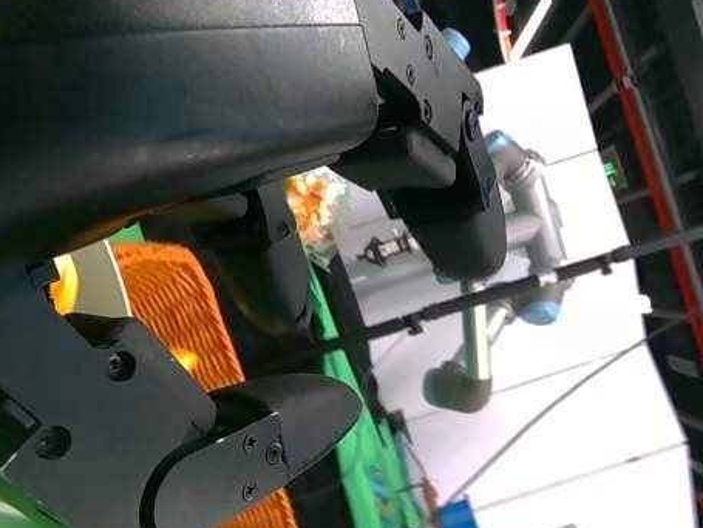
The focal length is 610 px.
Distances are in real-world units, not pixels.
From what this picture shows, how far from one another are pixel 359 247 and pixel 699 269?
11.319 ft

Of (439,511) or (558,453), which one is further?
(558,453)

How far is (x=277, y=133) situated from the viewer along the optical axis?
0.291 ft

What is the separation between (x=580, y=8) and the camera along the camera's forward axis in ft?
15.52

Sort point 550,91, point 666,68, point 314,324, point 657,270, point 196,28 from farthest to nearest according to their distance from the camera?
1. point 657,270
2. point 666,68
3. point 550,91
4. point 314,324
5. point 196,28

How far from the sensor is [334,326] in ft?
4.17

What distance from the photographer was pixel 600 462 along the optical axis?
2239 mm

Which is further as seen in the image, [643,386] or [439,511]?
[643,386]

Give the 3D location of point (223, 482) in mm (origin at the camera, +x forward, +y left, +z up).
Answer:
(111, 24, -40)

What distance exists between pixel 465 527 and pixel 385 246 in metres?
0.83

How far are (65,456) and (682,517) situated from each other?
277.4cm

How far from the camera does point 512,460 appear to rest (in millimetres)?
2231

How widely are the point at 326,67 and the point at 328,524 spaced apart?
3.513 feet

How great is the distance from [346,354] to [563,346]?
1.28 meters

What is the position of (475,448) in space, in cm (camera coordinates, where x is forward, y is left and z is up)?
(224.3, -47.0, -70.3)

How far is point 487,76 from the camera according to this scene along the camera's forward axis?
2.12 metres

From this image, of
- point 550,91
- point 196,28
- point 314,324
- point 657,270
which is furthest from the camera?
point 657,270

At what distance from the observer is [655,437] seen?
7.334 ft

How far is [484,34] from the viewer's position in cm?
562.8

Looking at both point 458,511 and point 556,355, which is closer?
point 458,511

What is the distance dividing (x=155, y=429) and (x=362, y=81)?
6.7cm

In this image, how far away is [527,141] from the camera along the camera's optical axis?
2150 millimetres

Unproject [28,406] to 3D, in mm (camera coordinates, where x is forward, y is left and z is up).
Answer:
(84, 44, -20)
